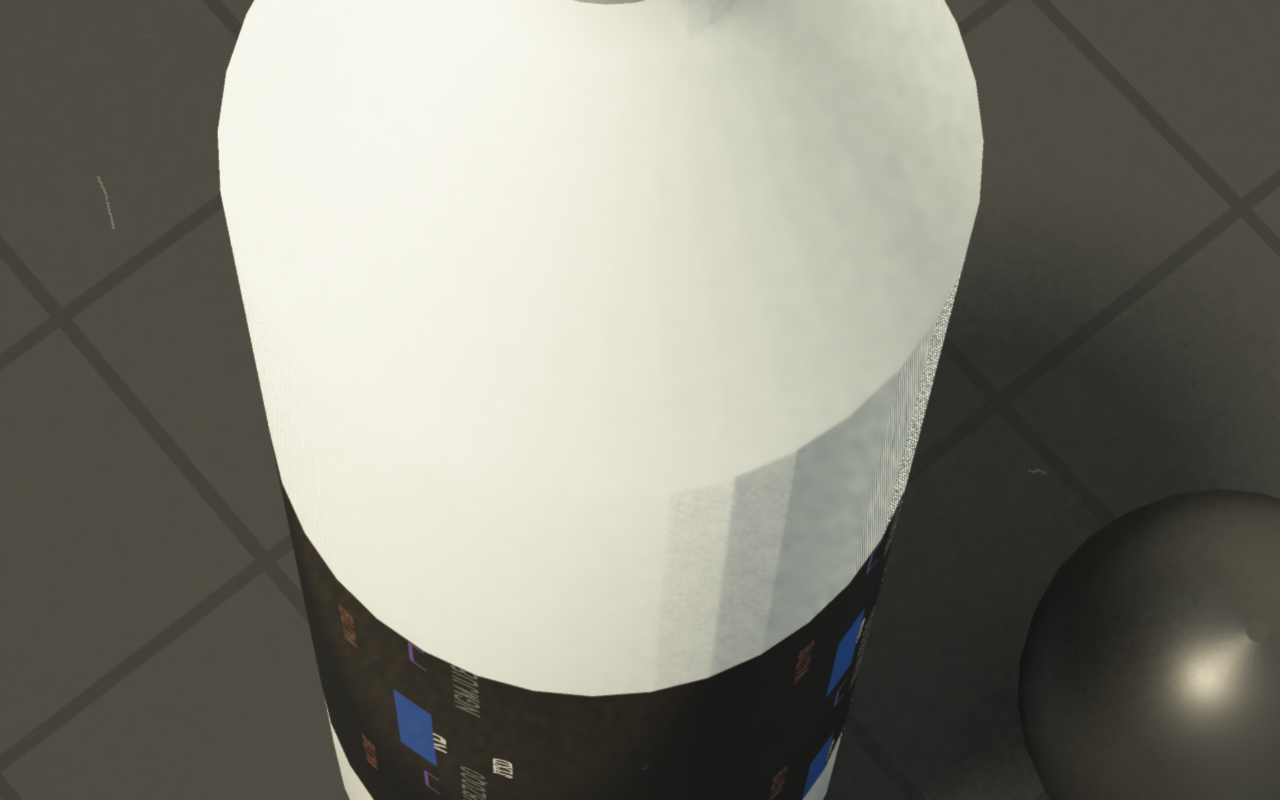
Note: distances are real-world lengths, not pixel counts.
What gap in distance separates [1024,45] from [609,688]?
24.6 cm

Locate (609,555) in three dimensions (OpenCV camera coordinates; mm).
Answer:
(-4, 18, 433)

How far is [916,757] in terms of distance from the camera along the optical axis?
644 mm

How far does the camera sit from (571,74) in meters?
0.38

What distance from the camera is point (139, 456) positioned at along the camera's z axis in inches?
26.03

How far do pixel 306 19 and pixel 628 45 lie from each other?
2.08 inches

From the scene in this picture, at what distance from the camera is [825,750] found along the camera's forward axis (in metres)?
0.59

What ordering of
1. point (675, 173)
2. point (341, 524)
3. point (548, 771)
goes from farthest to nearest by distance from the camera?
point (548, 771), point (341, 524), point (675, 173)

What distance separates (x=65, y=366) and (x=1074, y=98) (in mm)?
191

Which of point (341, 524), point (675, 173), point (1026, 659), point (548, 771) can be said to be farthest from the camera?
point (1026, 659)

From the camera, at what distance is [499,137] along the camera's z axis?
384 millimetres

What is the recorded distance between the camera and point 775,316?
0.40 m

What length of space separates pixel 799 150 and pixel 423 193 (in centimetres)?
4.0

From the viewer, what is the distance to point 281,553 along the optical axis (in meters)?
0.66

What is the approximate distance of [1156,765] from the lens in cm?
58.6

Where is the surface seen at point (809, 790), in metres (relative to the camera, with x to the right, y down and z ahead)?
(0.027, 0.063, 0.602)

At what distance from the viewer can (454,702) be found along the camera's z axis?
1.653 feet

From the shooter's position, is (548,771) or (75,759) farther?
(75,759)

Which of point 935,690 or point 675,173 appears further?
point 935,690

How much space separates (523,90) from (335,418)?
0.06 metres

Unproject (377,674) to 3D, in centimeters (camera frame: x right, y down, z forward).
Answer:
(-3.6, 3.8, 51.7)

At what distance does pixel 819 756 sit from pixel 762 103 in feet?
0.71
